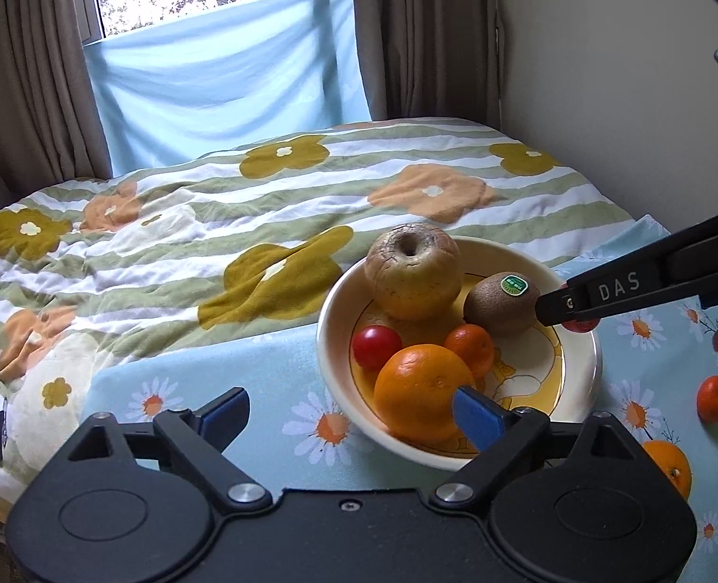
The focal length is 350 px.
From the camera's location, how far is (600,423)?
0.081 m

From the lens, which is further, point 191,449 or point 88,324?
point 88,324

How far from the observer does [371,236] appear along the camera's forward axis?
2.047 ft

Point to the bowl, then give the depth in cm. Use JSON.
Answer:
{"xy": [587, 363], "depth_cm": 19.9}

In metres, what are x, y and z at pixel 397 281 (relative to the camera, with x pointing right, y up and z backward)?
(0.025, 0.007, -0.229)

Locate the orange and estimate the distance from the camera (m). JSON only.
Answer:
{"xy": [423, 393], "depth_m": 0.175}

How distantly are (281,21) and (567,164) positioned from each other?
117.7 cm

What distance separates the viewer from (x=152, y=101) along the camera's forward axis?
1.097 metres

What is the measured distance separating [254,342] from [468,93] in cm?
141.5

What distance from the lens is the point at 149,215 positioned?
82.6cm

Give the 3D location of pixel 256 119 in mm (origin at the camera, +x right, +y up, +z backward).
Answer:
(-415, 714, -1283)

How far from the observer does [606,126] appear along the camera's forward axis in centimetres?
76.5

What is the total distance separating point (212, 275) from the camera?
636 millimetres

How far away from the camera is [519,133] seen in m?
1.188

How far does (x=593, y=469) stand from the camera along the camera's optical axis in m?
0.058

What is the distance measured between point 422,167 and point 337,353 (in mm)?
739

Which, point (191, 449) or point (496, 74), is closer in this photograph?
point (191, 449)

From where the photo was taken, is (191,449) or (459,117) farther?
(459,117)

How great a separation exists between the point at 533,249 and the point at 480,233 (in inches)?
4.27
